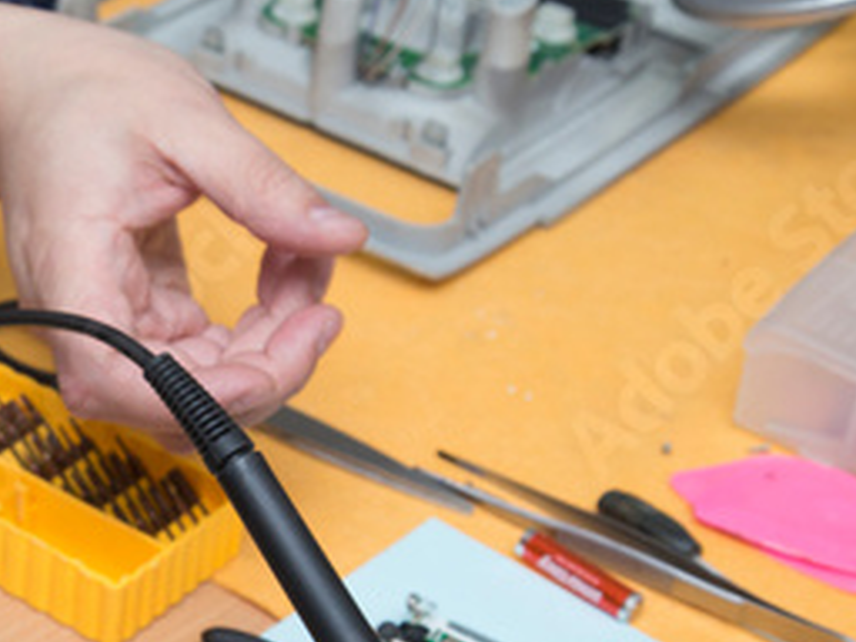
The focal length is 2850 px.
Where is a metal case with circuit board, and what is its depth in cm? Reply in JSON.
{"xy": [476, 41], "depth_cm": 117.1}
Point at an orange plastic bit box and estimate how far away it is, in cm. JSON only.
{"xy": [15, 503], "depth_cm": 94.8}
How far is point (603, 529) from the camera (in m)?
0.97
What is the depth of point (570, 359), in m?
1.06
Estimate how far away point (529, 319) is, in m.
1.08
